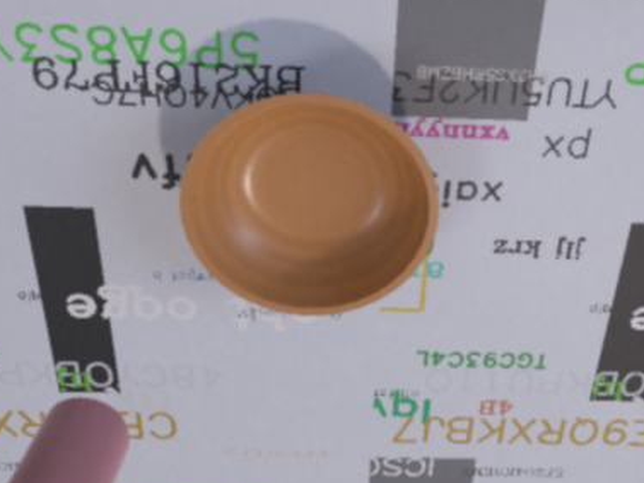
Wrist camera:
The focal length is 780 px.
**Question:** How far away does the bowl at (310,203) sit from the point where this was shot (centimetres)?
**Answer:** About 25.9 cm.

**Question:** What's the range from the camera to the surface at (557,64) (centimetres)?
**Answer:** 23.2 cm or so.

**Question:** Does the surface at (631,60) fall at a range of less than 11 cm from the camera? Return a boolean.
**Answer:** false

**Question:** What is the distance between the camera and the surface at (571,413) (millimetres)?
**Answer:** That's 312 mm.

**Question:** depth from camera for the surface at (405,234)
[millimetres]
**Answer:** 252 mm.

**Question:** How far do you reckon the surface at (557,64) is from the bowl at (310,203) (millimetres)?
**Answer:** roughly 91 mm

